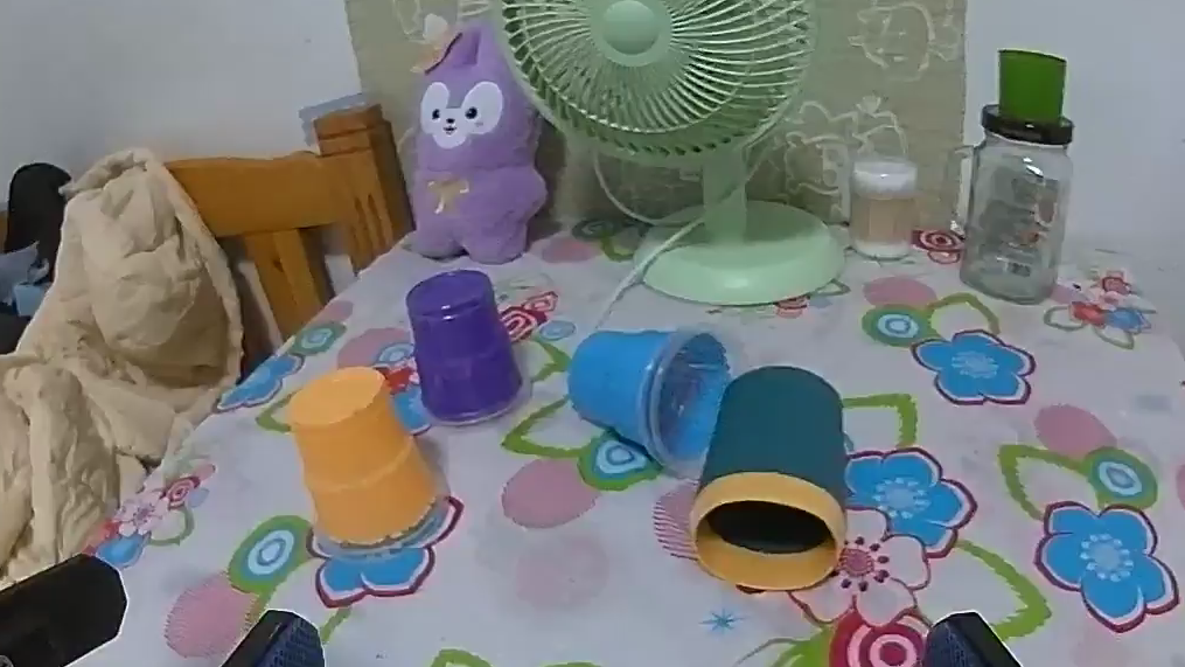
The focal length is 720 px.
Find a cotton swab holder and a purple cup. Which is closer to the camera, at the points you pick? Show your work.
Cotton swab holder: pixel (774, 491), depth ≈ 28.3 cm
Purple cup: pixel (462, 348), depth ≈ 41.2 cm
Compare the depths: 28.3 < 41.2
Answer: cotton swab holder
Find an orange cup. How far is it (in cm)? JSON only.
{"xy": [371, 480], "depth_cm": 33.4}
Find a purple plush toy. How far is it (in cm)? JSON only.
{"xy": [482, 190], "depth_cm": 60.1}
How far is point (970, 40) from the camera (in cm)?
50.3
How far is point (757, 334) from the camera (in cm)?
48.8
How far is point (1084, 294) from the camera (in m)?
0.49
